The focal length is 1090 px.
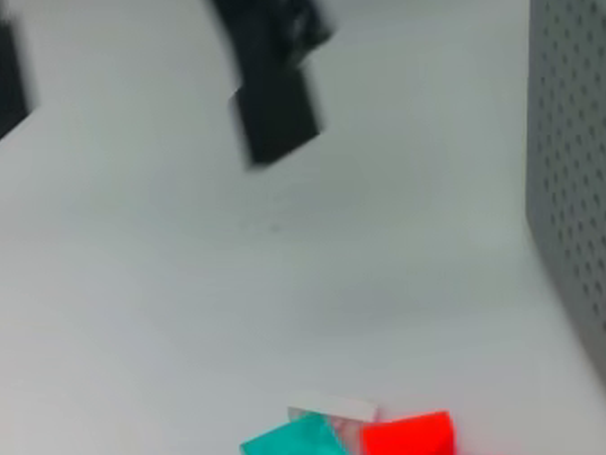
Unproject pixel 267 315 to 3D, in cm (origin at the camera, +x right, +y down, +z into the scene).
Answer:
(-1.5, 3.6, 45.2)

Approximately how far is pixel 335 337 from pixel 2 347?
5.35 inches

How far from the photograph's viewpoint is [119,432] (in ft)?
1.350

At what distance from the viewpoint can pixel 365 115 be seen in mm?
556

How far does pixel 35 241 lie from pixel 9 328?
5.4cm

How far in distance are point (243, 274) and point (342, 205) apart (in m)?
0.061

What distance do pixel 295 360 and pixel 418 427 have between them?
6.5 cm

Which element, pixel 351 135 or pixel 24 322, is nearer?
pixel 24 322

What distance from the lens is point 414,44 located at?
0.607 metres

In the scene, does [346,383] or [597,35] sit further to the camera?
[346,383]

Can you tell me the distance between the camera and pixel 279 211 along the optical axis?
50.3 cm

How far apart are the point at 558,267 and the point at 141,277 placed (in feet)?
0.581

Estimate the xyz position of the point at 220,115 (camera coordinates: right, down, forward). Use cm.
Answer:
(-4.3, -5.8, 56.7)

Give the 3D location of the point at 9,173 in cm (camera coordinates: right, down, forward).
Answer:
(-14.6, -2.7, 54.2)

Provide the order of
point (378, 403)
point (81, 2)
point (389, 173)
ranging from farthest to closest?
point (81, 2) → point (389, 173) → point (378, 403)

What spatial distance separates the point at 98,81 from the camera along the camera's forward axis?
60.2 cm

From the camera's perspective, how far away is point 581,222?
1.264ft

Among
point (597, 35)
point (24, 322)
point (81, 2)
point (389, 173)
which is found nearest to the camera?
point (597, 35)

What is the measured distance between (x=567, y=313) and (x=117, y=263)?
0.638 ft

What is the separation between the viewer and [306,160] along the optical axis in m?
0.531

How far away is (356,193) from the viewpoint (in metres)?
0.509

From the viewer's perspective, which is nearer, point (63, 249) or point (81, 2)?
point (63, 249)

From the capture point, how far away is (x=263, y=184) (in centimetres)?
52.0
